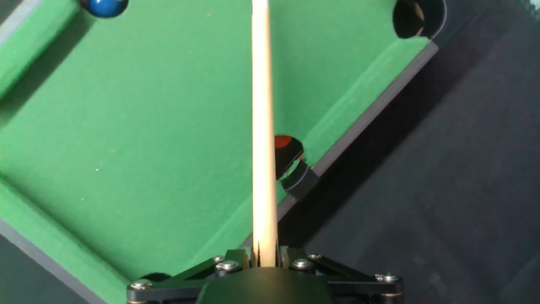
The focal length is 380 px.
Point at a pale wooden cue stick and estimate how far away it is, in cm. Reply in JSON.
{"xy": [265, 201], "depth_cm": 17.9}
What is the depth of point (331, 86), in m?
0.293
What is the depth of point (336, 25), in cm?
28.7
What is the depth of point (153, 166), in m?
0.289
